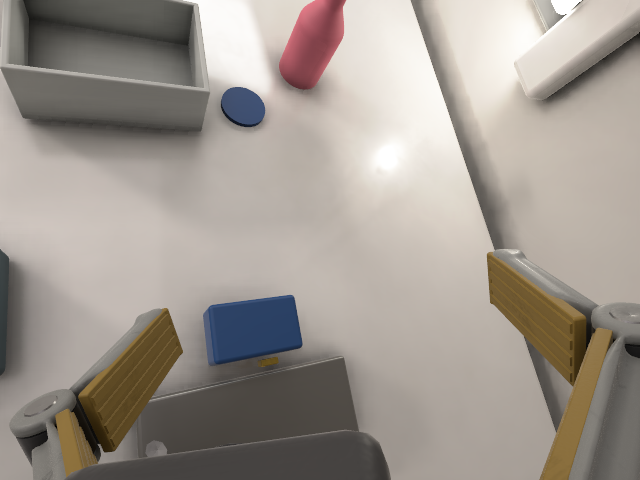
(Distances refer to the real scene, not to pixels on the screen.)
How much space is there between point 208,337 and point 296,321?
7.8cm

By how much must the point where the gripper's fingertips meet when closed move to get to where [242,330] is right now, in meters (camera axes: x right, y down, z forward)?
(-0.070, 0.049, 0.150)

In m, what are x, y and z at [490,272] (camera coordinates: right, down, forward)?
(0.073, 0.014, 0.158)

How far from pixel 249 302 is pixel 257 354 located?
45 millimetres

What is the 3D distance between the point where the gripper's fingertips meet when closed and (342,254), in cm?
29.5

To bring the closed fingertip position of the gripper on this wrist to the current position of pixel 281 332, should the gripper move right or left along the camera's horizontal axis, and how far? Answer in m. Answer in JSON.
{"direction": "left", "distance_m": 0.038}

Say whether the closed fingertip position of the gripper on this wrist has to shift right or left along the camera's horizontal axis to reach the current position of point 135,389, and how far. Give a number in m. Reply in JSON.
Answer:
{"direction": "left", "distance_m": 0.072}

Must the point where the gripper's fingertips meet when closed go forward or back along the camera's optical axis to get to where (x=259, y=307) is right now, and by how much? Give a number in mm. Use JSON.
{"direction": "forward", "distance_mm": 162}

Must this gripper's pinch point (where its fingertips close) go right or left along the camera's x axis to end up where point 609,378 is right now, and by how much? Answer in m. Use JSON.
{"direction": "right", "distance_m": 0.061}

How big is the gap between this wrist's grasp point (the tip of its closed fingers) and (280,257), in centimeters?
26.3

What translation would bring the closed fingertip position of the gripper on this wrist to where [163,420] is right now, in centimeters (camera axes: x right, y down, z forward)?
(-13.3, 12.1, 13.9)

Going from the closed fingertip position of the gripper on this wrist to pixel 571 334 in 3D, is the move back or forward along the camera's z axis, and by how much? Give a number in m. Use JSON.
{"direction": "back", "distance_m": 0.063}

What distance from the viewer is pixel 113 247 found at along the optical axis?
1.181ft

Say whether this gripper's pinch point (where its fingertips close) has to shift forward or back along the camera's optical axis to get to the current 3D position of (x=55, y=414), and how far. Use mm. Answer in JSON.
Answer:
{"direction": "back", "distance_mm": 60}

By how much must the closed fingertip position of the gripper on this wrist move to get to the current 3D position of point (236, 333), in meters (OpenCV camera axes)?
(-0.074, 0.051, 0.147)

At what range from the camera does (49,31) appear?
392 mm

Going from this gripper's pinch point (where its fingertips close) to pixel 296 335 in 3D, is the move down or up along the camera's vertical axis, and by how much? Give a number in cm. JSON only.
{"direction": "down", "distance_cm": 5.8}

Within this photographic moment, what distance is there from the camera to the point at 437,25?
28.65 inches

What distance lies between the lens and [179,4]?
40.4 cm
